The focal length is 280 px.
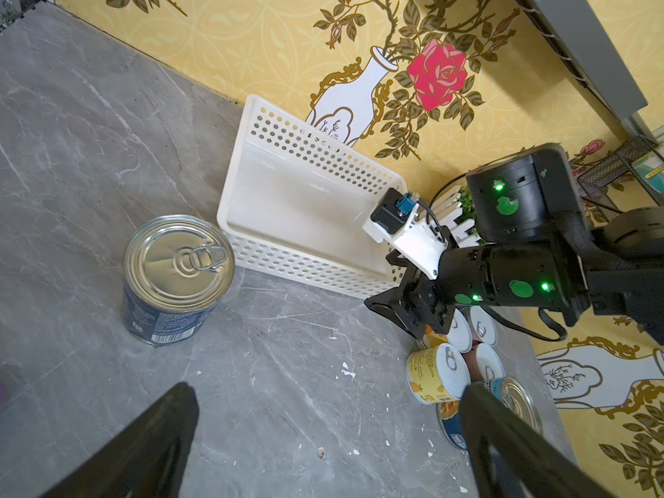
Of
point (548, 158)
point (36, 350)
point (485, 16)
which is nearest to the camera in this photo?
point (548, 158)

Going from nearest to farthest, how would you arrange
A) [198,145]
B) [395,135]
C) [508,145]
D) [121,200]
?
1. [121,200]
2. [198,145]
3. [395,135]
4. [508,145]

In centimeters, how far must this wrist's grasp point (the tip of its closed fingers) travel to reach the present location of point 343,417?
31.3

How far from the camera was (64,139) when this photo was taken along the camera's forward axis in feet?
1.066

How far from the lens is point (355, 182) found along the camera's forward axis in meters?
0.593

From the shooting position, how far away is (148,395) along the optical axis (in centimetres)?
26.9

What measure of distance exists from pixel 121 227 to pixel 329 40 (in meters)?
0.430

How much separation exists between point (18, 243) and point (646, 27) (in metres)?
0.958

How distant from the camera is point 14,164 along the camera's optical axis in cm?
28.5

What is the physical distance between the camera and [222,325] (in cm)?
33.4

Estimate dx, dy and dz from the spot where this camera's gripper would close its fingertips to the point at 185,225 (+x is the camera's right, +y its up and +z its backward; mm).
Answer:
(-128, 68, -148)

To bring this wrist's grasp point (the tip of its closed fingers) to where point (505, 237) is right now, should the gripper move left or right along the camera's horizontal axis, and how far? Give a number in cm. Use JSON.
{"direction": "right", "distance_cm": 14.8}

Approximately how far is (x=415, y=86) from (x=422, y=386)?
1.693ft

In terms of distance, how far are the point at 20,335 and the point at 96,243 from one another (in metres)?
0.099

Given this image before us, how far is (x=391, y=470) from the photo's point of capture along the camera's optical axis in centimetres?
37.5

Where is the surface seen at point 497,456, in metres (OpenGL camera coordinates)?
(0.046, -0.054, -0.079)

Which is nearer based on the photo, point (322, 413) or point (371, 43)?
point (322, 413)

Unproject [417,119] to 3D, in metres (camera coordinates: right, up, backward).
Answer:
(0.189, 0.268, -0.613)

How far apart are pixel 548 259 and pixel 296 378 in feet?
0.957

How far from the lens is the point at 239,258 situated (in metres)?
0.360

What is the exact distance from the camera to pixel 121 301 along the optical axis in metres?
0.289

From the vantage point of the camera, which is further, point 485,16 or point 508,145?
point 508,145

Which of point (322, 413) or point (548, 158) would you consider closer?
point (548, 158)

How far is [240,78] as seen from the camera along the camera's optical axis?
51.5 cm

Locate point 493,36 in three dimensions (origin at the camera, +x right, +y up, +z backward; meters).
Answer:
(0.285, 0.353, -0.491)

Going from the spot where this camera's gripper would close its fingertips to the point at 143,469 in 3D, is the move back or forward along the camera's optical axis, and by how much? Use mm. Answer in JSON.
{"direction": "back", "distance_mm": 23}

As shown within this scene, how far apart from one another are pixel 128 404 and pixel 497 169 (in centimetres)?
37.9
